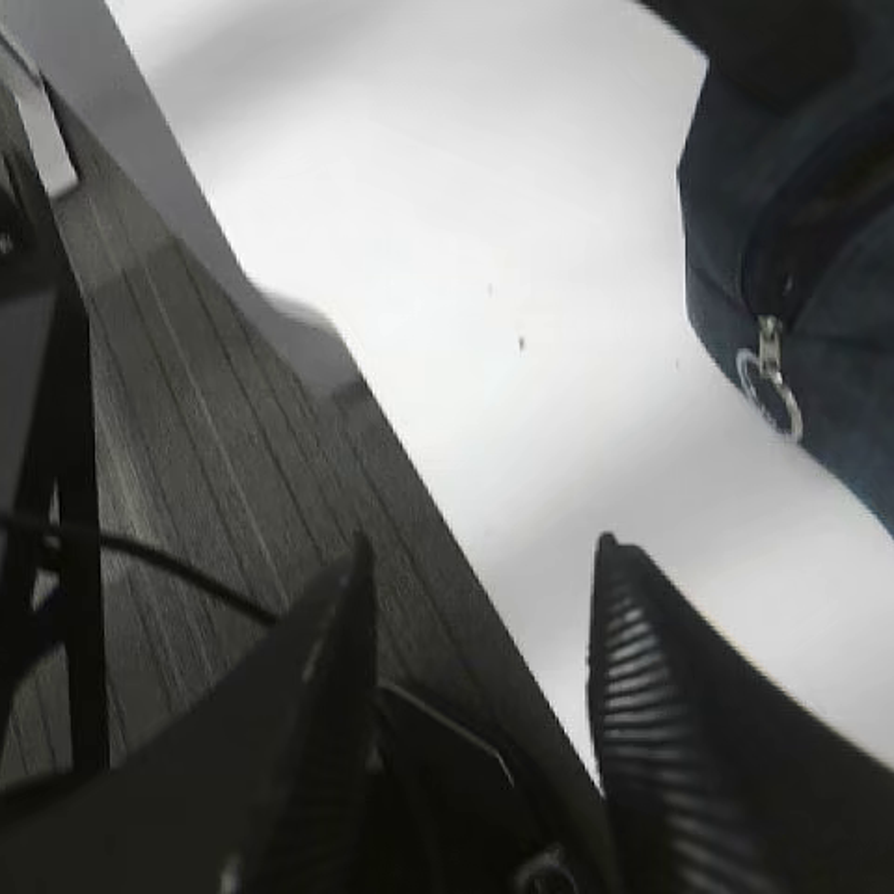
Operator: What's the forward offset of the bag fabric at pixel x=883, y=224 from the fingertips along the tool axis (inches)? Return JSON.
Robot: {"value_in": 4.1}
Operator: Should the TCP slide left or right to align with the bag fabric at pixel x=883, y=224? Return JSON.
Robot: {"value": "right"}
